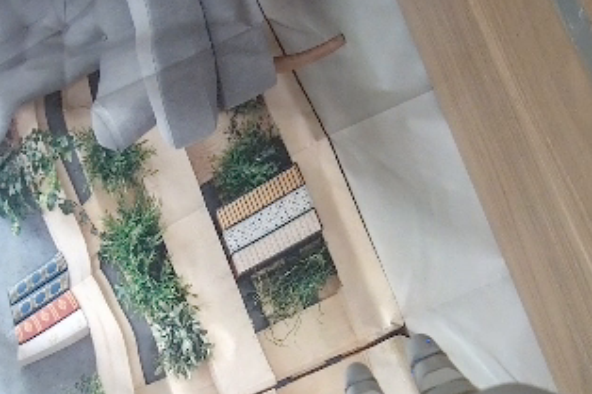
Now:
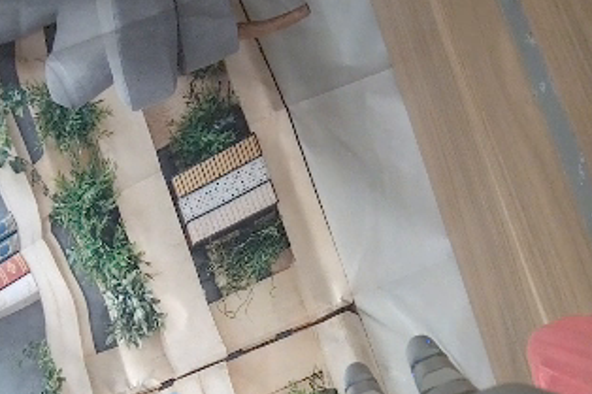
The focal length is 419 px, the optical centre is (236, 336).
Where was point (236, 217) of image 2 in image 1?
[281, 246]
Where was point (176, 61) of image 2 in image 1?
[216, 98]
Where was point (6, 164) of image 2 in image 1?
[56, 207]
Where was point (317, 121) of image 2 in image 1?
[358, 147]
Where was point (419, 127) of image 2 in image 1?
[467, 147]
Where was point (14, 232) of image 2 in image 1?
[64, 271]
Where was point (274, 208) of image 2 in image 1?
[318, 235]
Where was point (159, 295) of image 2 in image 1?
[206, 325]
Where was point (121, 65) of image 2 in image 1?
[163, 105]
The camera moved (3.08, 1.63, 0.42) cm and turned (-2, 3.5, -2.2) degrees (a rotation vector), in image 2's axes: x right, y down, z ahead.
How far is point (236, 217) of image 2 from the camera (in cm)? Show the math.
Match in image 1: (281, 246)
Lens distortion: small, but non-square pixels can throw off triangulation
Depth by eye ≈ 57.2 cm
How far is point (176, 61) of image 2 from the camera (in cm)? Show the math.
Match in image 1: (216, 98)
Lens distortion: small, but non-square pixels can throw off triangulation
Depth by eye ≈ 60.0 cm
